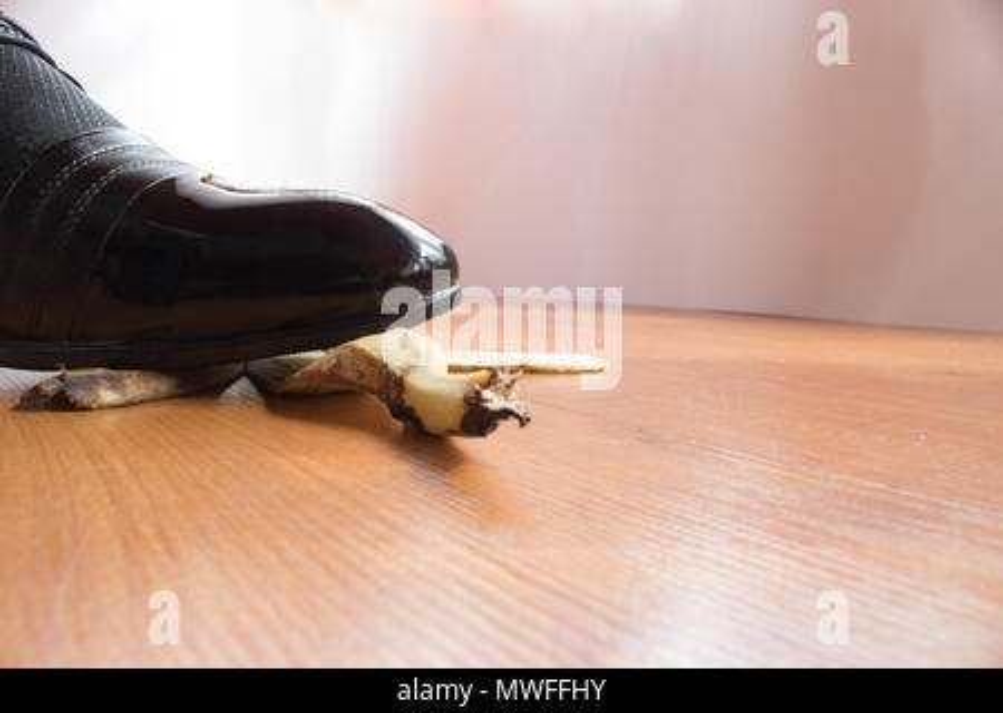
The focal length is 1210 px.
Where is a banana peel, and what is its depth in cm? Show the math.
Location: (344, 366)
Endpoints: (23, 397), (602, 366)
Span in the image = √((602 − 23)² + (397 − 366)²) = 580 px
Physical span ≈ 18.0 cm
Depth = focal length × physical span / span in the image = 1210 × 18.0 / 580 = 37.6 cm
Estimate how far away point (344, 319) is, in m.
0.377
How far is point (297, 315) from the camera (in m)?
0.376
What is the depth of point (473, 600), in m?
0.240
